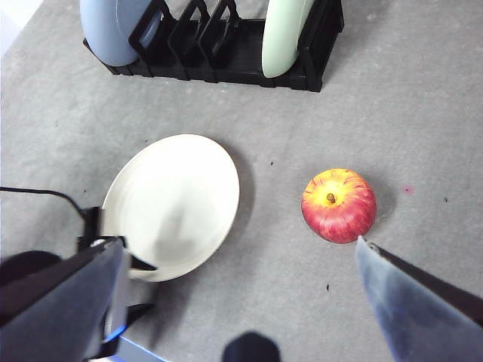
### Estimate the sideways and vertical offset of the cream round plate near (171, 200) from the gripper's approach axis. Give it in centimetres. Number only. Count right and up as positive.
-10.3, -12.2

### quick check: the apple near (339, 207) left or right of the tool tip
right

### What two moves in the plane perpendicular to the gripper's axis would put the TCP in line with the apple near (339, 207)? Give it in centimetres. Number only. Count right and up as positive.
8.7, -6.7

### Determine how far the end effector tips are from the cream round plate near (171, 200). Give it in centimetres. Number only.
34.8

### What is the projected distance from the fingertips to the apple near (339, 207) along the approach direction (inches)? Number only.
6.7

